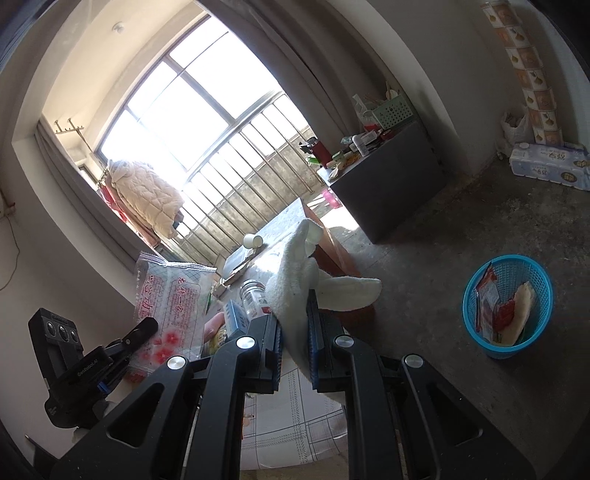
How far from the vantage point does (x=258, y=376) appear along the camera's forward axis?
2.60 inches

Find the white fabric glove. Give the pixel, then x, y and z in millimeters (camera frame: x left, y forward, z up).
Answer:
[306,288], at (-6, 108, -21)

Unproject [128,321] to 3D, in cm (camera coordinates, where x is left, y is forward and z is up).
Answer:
(119.9, 125.5, -56.1)

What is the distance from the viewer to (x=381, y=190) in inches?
39.54

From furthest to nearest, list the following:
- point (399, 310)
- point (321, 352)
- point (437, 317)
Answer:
1. point (399, 310)
2. point (437, 317)
3. point (321, 352)

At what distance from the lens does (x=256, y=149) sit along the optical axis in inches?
83.59

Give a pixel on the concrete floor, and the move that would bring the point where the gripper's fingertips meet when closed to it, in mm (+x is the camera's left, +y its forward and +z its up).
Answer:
(424, 259), offset (-550, 711, -26)

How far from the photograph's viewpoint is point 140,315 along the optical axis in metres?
0.192

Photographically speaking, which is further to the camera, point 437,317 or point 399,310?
point 399,310

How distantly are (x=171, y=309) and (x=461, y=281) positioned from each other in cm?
85.5

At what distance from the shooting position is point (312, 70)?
0.944 metres

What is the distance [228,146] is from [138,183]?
3.210 ft

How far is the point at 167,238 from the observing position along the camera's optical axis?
187.6cm

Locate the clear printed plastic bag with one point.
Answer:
(170, 295)

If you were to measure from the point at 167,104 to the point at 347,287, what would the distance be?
108.90 inches

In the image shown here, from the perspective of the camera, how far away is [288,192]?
2396 mm

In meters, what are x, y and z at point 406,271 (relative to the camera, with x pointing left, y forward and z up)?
(-0.479, 0.873, -0.118)

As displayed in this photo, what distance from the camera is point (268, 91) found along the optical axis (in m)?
1.866

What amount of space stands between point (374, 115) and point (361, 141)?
0.168m

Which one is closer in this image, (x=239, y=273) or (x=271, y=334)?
(x=271, y=334)

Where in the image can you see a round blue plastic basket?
(507, 307)
